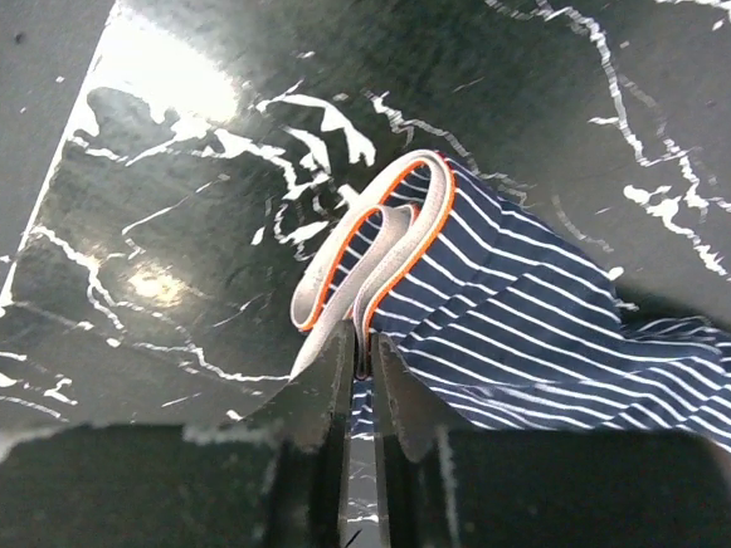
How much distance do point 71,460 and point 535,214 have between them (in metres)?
0.17

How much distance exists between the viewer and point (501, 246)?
15.5cm

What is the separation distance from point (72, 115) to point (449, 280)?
121mm

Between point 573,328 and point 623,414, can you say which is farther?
point 623,414

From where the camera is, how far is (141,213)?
0.517 feet

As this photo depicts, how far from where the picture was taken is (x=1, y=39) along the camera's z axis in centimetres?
13.3

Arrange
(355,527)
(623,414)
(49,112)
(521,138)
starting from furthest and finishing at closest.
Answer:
(355,527), (623,414), (521,138), (49,112)

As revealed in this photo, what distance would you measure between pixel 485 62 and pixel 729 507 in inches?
5.95

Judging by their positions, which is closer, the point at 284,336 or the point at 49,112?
the point at 49,112

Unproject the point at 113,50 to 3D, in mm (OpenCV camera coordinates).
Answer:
(-71, -63, 138)

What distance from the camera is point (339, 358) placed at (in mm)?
115

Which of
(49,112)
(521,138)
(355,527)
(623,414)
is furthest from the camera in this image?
(355,527)

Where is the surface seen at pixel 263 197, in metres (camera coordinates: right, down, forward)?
(-0.033, -0.025, 0.162)

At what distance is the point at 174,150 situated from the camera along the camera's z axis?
5.96 inches

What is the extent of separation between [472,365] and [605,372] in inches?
2.17

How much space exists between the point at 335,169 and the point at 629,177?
110 millimetres

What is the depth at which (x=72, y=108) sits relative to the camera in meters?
0.14

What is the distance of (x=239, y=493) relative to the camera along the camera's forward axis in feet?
0.14

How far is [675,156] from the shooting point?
181 mm

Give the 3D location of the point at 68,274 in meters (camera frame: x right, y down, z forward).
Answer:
(-0.098, 0.000, 0.162)

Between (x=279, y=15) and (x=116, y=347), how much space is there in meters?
0.12

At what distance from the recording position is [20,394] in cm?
17.7

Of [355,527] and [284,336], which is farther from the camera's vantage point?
[355,527]
